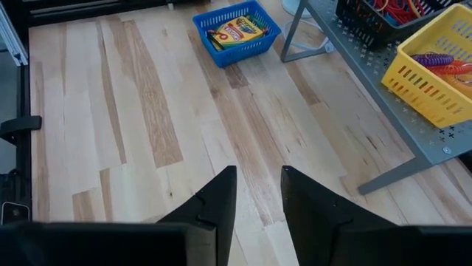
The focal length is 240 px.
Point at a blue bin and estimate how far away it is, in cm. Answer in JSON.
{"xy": [207, 21], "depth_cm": 50.3}
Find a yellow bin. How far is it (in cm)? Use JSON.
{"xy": [443, 37], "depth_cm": 33.6}
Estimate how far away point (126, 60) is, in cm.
49.8
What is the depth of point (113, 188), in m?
0.38
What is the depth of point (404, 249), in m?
0.04
